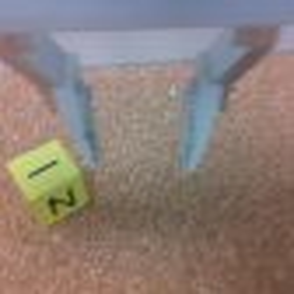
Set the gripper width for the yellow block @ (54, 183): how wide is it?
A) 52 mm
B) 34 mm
B) 34 mm
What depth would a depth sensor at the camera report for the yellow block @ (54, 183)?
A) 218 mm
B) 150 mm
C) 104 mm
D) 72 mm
A) 218 mm
